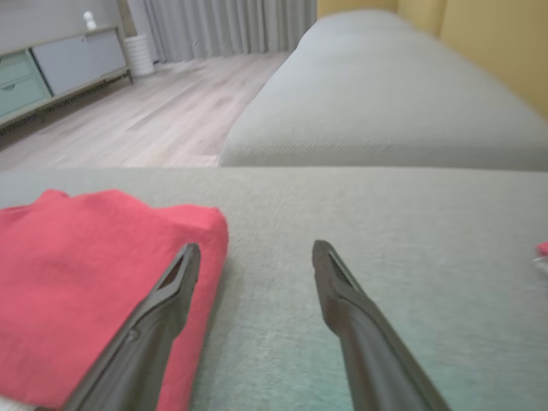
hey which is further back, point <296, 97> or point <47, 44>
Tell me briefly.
Point <47, 44> is further.
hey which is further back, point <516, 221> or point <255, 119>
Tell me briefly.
Point <255, 119> is further.
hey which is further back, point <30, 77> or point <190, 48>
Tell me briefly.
Point <190, 48> is further.
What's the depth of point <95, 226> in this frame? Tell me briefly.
The depth is 15.1 centimetres.
